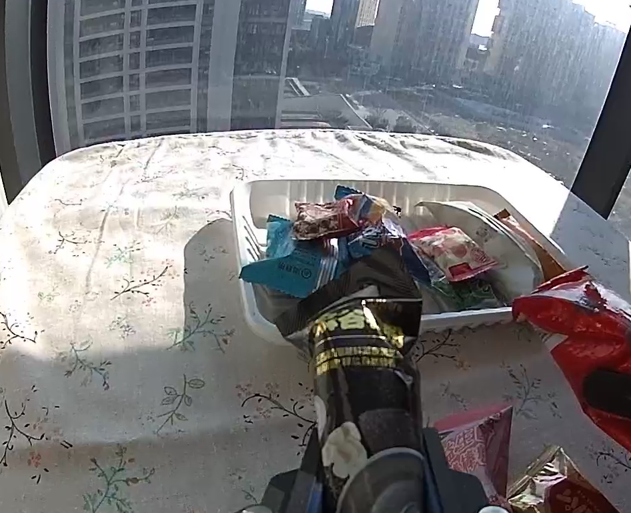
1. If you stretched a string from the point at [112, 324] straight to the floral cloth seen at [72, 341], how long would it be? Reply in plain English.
About 0.028 m, straight-line.
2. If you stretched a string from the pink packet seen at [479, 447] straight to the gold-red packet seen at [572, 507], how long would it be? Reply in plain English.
About 0.061 m, straight-line.
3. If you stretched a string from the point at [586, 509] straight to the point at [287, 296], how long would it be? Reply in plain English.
About 0.196 m, straight-line.
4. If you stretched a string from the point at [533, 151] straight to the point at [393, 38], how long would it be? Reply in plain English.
About 0.372 m, straight-line.
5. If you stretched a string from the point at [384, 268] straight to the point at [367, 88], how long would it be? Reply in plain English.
About 0.562 m, straight-line.
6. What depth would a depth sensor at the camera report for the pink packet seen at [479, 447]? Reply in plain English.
0.154 m, roughly.
